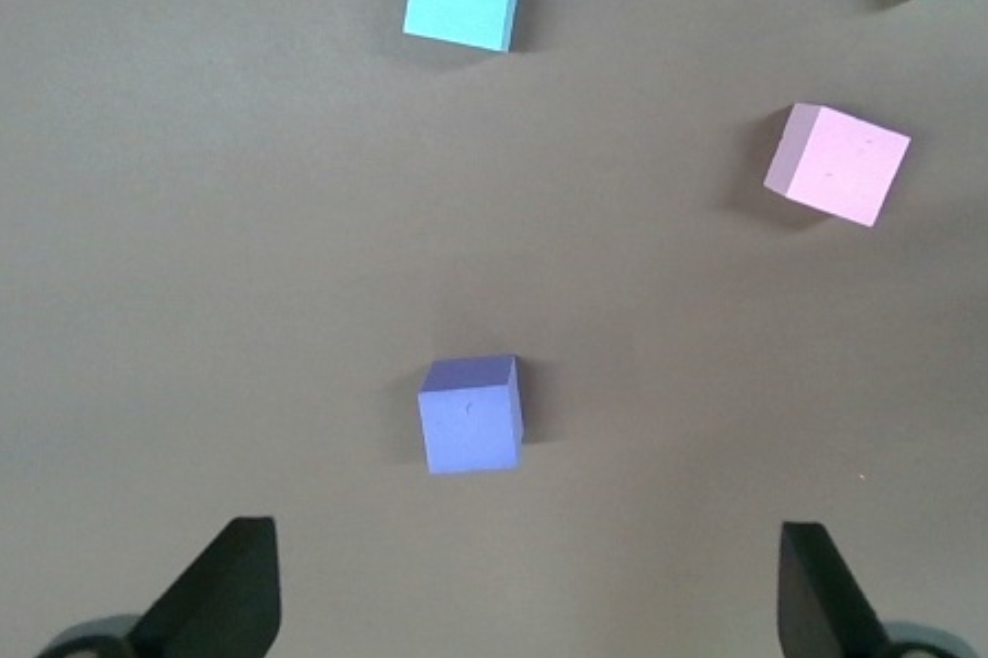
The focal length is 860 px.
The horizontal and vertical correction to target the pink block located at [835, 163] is 6.5 in right and 3.3 in up.
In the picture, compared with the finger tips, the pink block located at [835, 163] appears higher.
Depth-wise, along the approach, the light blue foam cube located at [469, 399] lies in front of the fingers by 15.6 in.
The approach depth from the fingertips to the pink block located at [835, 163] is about 14.6 in.
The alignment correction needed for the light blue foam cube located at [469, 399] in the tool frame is 2.5 in left and 2.8 in down.
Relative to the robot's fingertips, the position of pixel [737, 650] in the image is lower.
